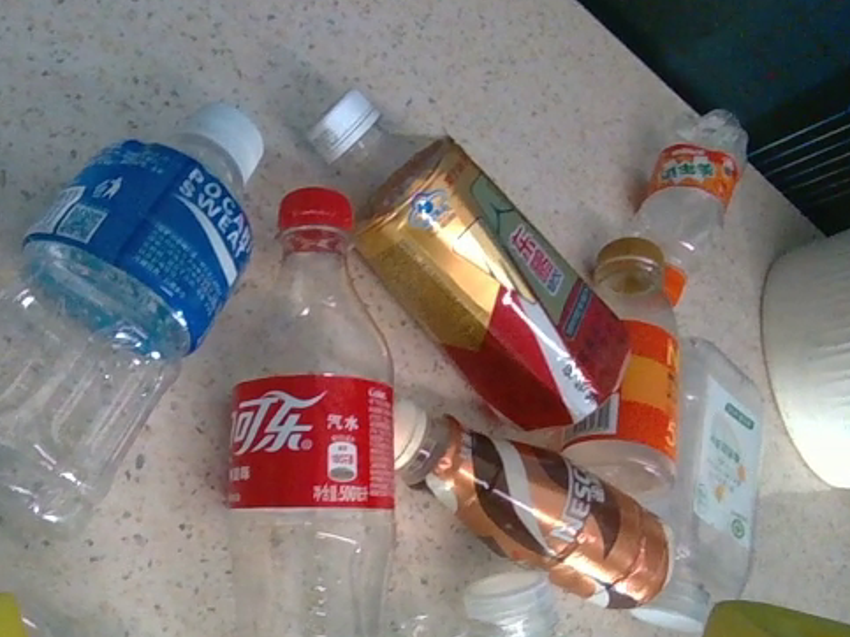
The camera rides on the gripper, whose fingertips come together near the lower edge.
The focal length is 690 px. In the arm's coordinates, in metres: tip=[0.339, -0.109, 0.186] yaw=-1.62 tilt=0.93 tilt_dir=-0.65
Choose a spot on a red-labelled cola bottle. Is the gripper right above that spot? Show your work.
Red-labelled cola bottle: at (312, 444)
Going straight down, the gripper lands at: (53, 586)
Gap right in the image ~ 0.065 m
Gap up in the image ~ 0.046 m
Image right, in the arm's axes = (cos(yaw), sin(yaw)) = (cos(-1.62), sin(-1.62)) = (-0.049, -0.999)
Image up, in the arm's axes = (-sin(yaw), cos(yaw)) = (0.999, -0.049)
Move = gap right * image right + gap up * image up = 0.065 * (-0.049, -0.999) + 0.046 * (0.999, -0.049) = (0.043, -0.067) m
New position = tip + move = (0.339, -0.109) + (0.043, -0.067) = (0.382, -0.176) m
Distance to move = sqrt(0.043**2 + (-0.067)**2) = 0.080 m
Lined up (within 0.02 m)? 0.080 >= 0.02, so no
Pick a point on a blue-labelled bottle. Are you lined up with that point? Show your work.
Blue-labelled bottle: at (143, 243)
Going straight down, the gripper lands at: (53, 586)
Gap right in the image ~ 0.000 m
Gap up in the image ~ 0.099 m
Image right, in the arm's axes = (cos(yaw), sin(yaw)) = (cos(-1.62), sin(-1.62)) = (-0.049, -0.999)
Image up, in the arm's axes = (-sin(yaw), cos(yaw)) = (0.999, -0.049)
Move = gap right * image right + gap up * image up = 0.000 * (-0.049, -0.999) + 0.099 * (0.999, -0.049) = (0.099, -0.005) m
New position = tip + move = (0.339, -0.109) + (0.099, -0.005) = (0.438, -0.114) m
Distance to move = sqrt(0.099**2 + (-0.005)**2) = 0.099 m
Lined up (within 0.02 m)? 0.099 >= 0.02, so no
